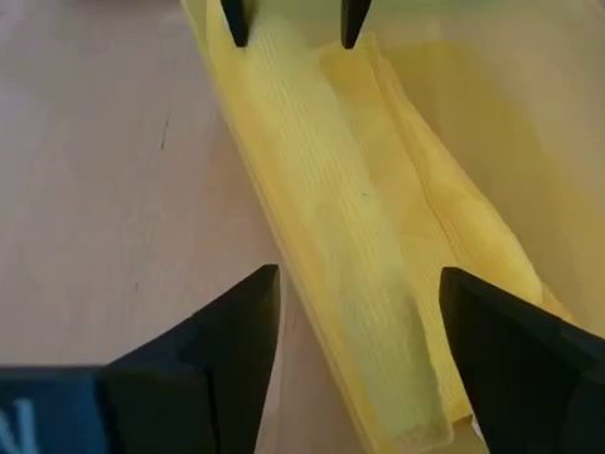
Which one is closer to the lens, the spot at 271,279 or the spot at 212,134, in this image?
A. the spot at 271,279
B. the spot at 212,134
A
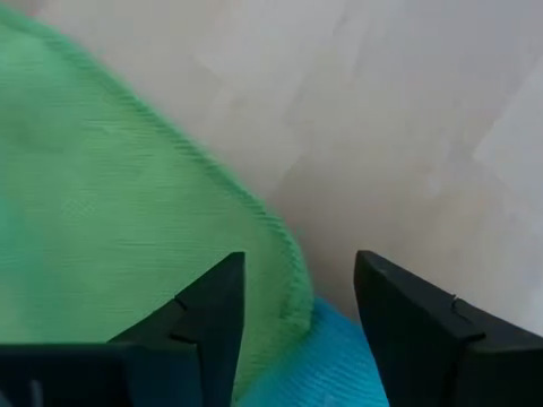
Which one is closer to the lens, the spot at 363,352 or the spot at 221,360, in this image?
A. the spot at 363,352
B. the spot at 221,360
B
